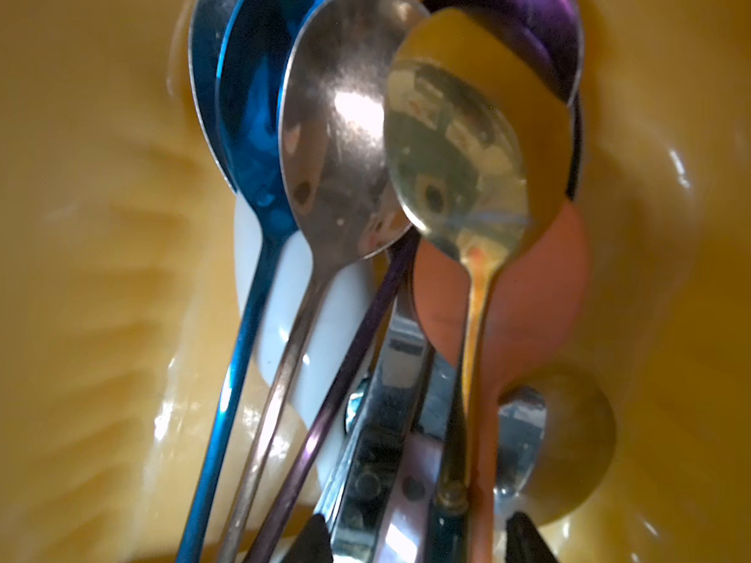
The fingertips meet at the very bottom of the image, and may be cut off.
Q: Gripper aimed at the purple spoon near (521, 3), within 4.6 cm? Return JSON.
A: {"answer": false}
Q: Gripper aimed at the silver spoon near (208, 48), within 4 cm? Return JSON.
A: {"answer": false}
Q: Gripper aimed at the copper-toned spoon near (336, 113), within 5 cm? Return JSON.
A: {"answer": false}
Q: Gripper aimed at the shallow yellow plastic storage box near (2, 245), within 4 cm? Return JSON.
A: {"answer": false}
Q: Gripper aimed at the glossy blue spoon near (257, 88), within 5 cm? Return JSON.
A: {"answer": false}
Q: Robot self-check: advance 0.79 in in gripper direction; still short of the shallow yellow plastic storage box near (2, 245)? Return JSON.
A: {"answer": false}
